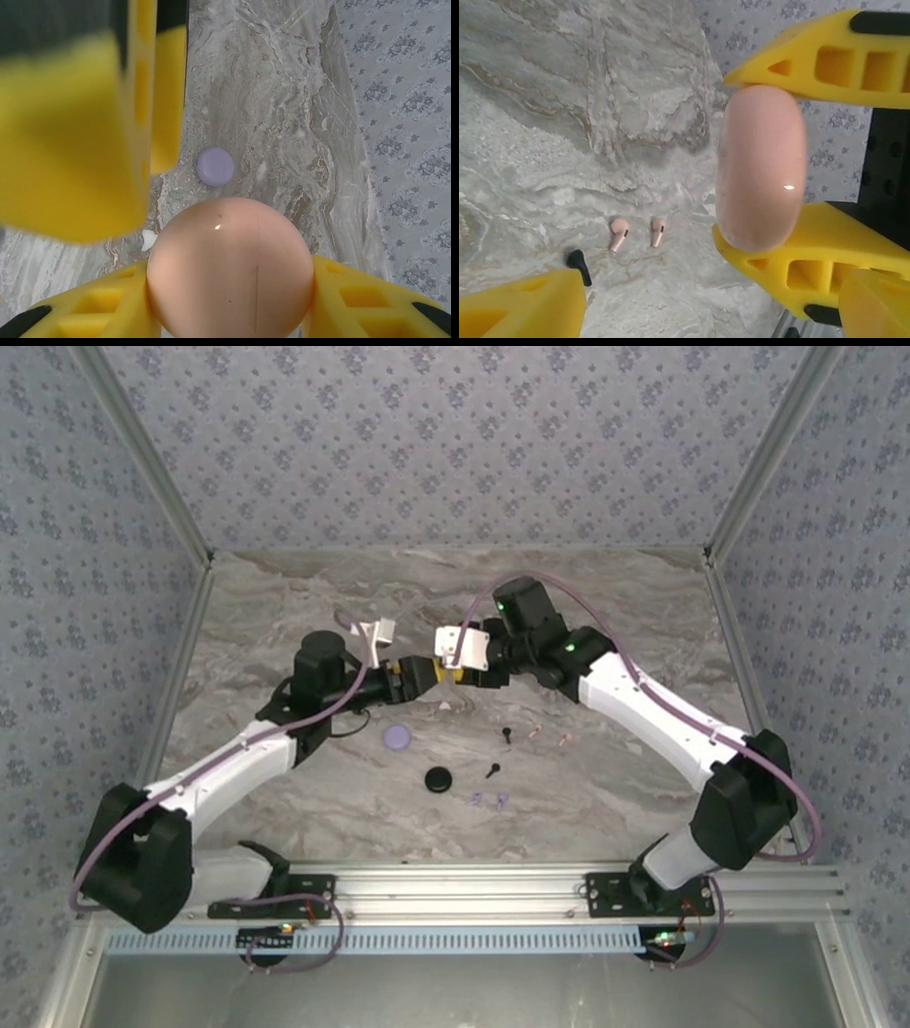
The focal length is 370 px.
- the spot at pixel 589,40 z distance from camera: 42.1 cm
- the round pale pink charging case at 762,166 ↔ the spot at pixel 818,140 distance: 63.1 cm
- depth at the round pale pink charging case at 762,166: 9.5 cm
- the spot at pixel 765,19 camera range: 69.0 cm
